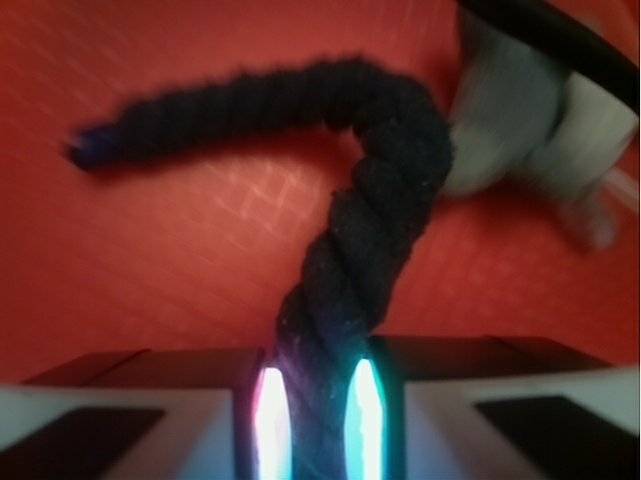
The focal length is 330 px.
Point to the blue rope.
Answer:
(375,210)

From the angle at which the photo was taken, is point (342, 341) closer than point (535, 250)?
Yes

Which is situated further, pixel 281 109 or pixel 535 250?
pixel 535 250

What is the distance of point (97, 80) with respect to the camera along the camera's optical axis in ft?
0.325

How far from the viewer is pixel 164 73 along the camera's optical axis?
0.333 feet

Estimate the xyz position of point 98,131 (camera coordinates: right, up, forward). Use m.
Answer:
(-0.059, 0.033, 0.091)

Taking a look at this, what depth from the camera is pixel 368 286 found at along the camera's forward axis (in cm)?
7.4

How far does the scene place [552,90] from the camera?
0.277 feet

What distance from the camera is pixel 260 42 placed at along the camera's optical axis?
0.345ft

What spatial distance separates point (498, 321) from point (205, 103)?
0.388 feet

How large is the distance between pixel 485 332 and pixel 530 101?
0.074 meters

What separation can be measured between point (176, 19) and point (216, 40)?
0.050ft

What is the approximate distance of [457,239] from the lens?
111mm

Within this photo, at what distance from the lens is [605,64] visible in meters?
0.074

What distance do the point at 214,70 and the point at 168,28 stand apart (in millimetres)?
21

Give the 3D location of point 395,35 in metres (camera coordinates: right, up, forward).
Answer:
(0.031, 0.073, 0.111)

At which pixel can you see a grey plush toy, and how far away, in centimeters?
(522, 131), 8.6 centimeters

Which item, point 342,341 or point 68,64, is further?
point 68,64

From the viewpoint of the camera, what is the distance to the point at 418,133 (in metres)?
0.075
